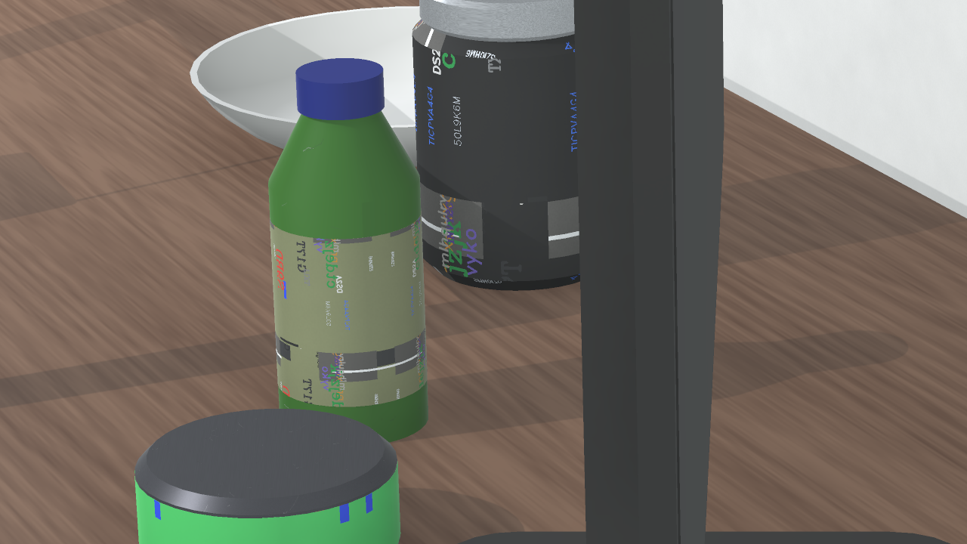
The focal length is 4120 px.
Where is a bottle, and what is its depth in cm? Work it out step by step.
Position in the image: (348, 256)
Opposite edges: (271, 253), (422, 247)
Apparent size = √((422 - 271)² + (253 - 247)²) = 151 px
Actual size ≈ 5.2 cm
Distance = focal length × actual size / apparent size = 4120 × 5.2 / 151 = 141.9 cm
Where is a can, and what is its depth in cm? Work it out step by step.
Position in the image: (269, 481)
Opposite edges: (134, 476), (397, 476)
Apparent size = 397 - 134 = 263 px
Actual size ≈ 8.4 cm
Distance = focal length × actual size / apparent size = 4120 × 8.4 / 263 = 131.6 cm
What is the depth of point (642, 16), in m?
0.84
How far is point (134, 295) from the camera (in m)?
1.58
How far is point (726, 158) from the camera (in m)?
1.72
